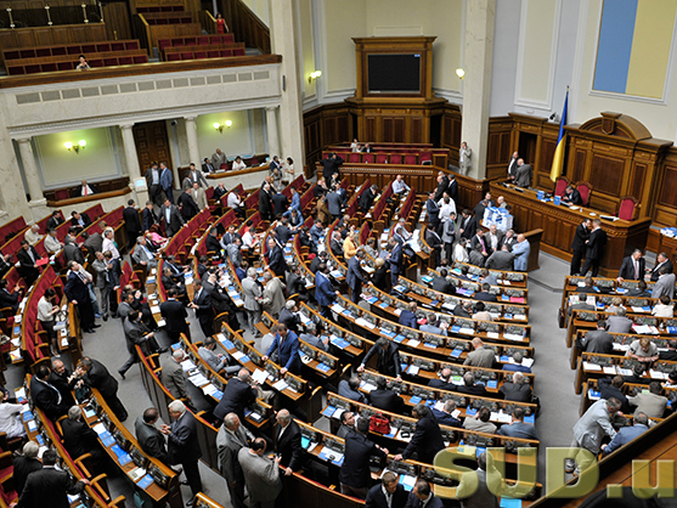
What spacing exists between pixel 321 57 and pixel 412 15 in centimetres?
370

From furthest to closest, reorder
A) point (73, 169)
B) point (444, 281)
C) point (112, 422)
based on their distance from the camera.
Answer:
point (73, 169), point (444, 281), point (112, 422)

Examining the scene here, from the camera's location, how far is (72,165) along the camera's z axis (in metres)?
17.5

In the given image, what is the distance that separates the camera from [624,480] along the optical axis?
189 centimetres

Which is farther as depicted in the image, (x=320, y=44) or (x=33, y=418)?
(x=320, y=44)

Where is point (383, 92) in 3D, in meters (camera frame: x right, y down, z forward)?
(1.66, -5.92, 19.78)

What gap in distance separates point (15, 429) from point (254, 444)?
130 inches

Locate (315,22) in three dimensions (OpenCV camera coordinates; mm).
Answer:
(-819, -8267, 19272)

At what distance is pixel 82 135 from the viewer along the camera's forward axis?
17400 millimetres

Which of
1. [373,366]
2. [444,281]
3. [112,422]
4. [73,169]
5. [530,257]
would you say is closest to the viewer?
[112,422]

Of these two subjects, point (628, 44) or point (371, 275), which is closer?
point (371, 275)

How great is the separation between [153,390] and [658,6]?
13.0 metres

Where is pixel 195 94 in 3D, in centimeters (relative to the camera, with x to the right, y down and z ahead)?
(-443, -495, 1679)

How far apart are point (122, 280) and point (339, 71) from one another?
13184 millimetres

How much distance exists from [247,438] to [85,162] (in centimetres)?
1496

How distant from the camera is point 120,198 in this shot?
53.0ft

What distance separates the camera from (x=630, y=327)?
320 inches

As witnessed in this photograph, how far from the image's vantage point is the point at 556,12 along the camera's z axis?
47.2 ft

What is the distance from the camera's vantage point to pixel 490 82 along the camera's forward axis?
15968mm

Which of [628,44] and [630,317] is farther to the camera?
[628,44]

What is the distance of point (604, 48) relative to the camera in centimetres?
1327

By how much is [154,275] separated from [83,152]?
9197mm

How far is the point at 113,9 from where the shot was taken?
61.5 ft
